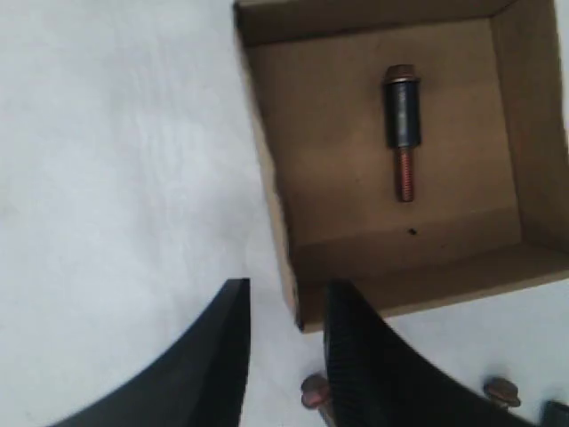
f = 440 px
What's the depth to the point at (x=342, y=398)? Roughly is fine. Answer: 10 cm.
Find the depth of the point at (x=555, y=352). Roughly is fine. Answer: 33 cm.
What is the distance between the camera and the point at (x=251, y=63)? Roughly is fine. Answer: 27 cm.
